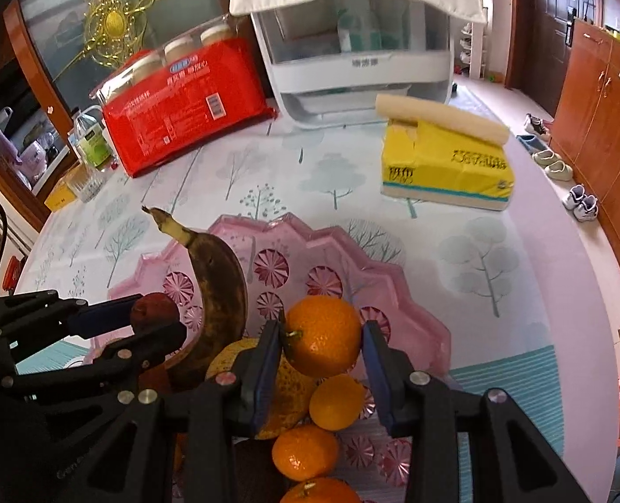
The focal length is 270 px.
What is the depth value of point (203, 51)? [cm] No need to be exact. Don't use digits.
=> thirty-one centimetres
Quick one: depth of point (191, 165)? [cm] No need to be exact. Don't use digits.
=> thirty-nine centimetres
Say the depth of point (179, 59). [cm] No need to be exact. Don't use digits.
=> thirty-one centimetres
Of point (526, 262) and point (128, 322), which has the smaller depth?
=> point (128, 322)
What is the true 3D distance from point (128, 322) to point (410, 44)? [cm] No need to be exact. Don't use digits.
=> forty centimetres
